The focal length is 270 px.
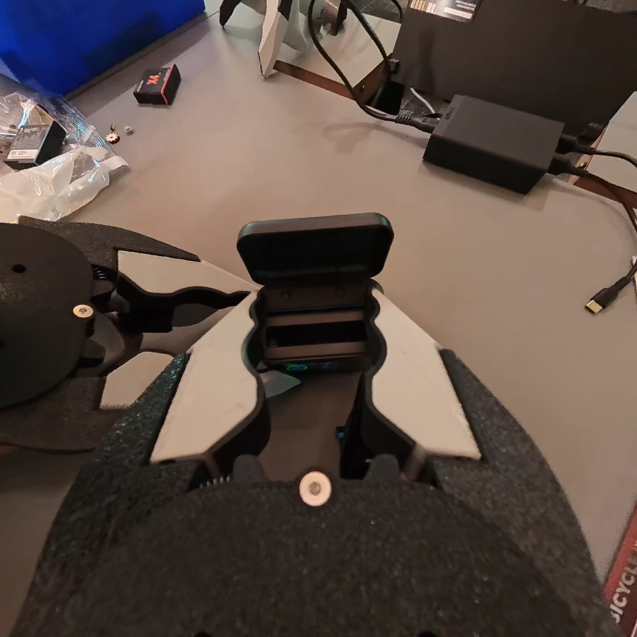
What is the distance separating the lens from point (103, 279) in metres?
0.119

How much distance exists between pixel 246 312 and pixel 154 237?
18.6 cm

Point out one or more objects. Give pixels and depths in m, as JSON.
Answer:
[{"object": "USB-C plug", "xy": [600, 303], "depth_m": 0.196}, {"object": "dark red carton", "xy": [624, 579], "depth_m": 0.133}, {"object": "black power adapter", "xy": [489, 144], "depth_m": 0.232}, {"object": "black battery", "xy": [35, 145], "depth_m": 0.268}, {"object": "lid", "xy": [313, 241], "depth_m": 0.127}]

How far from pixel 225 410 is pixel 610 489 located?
0.225 metres

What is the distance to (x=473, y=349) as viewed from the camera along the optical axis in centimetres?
19.1

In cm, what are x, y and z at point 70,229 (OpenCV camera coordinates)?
(-11.2, -4.0, 12.0)

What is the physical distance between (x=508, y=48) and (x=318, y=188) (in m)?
0.262

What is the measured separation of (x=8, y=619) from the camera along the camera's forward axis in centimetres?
14.1

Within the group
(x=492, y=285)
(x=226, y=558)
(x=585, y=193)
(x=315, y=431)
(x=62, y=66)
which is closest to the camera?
(x=226, y=558)

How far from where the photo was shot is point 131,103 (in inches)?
12.41

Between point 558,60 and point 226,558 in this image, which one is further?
point 558,60

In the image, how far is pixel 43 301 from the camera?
0.100 m

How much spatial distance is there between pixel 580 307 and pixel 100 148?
0.426 meters

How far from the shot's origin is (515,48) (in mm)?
282

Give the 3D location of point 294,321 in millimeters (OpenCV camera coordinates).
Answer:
(-13, 2, 146)

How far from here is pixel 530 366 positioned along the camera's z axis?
18.4cm

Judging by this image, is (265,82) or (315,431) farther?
(265,82)

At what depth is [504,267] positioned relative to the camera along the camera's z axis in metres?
0.216
